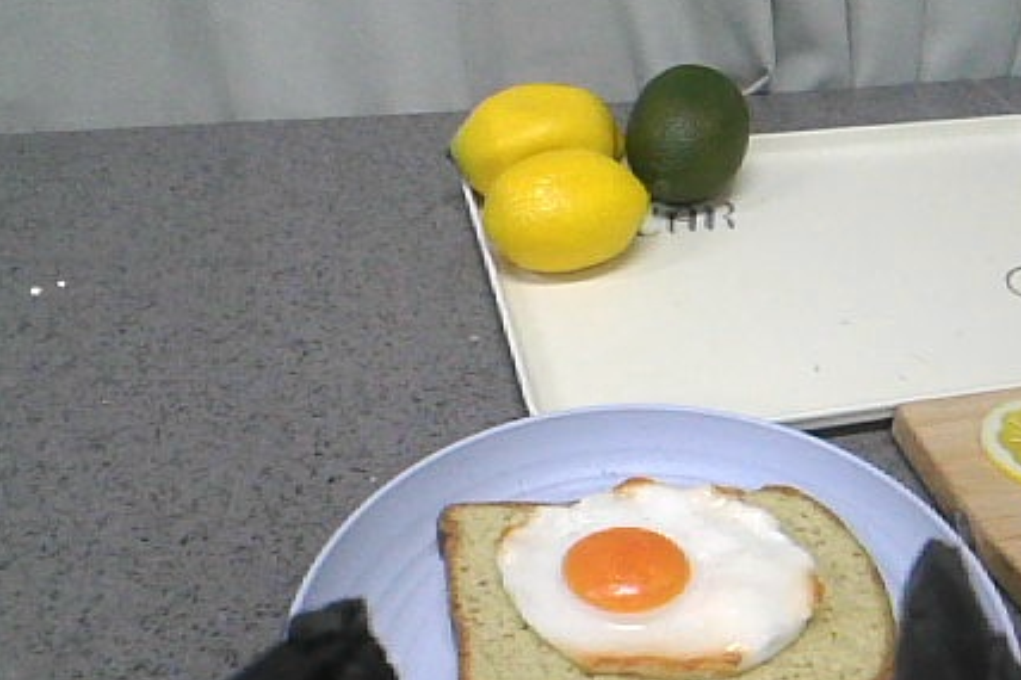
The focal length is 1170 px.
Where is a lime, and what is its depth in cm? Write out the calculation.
Location: (690, 120)
Edges: (687, 65), (687, 204)
Size in the image = 204 - 65 = 139 px
True size: about 7.3 cm
Distance = focal length * true size / size in the image = 1170 * 7.3 / 139 = 61.4 cm
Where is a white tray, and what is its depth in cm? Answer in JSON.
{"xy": [881, 266], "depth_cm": 60.2}
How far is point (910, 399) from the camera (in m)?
0.508
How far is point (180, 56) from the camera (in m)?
0.680
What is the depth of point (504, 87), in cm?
74.3
